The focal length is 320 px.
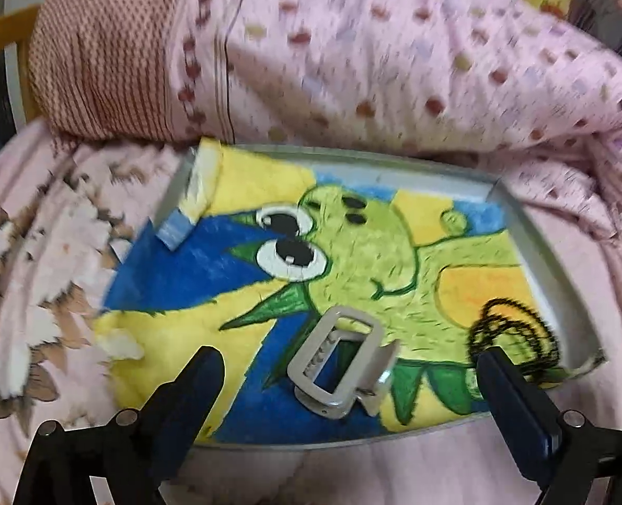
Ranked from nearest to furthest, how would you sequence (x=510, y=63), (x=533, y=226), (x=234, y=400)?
(x=234, y=400)
(x=510, y=63)
(x=533, y=226)

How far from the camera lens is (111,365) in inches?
4.94

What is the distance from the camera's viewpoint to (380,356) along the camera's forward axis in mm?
162

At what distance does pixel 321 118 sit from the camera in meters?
0.281

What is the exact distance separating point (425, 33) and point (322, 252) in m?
0.223

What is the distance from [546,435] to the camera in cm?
5.3

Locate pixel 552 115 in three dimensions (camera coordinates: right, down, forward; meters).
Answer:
(0.250, -0.150, 0.245)

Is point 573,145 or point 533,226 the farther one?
point 573,145

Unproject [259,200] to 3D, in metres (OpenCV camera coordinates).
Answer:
(-0.047, -0.047, 0.286)

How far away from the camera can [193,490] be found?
127 mm

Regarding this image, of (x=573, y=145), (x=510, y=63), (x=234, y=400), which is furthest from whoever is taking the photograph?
(x=573, y=145)

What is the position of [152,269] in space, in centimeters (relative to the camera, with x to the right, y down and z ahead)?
(-10.5, 1.1, 19.4)

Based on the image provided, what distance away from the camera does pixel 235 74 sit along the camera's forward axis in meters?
0.246

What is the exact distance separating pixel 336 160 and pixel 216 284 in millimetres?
170

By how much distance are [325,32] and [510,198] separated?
265 millimetres

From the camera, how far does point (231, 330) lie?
20.0 centimetres

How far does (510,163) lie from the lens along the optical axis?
367 mm

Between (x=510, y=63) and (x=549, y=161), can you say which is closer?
(x=510, y=63)

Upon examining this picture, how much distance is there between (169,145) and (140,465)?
0.343 m

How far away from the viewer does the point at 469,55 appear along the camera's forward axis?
233mm

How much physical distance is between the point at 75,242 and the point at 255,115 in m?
0.201

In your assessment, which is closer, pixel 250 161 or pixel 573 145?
pixel 250 161

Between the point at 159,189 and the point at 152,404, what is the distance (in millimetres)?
260
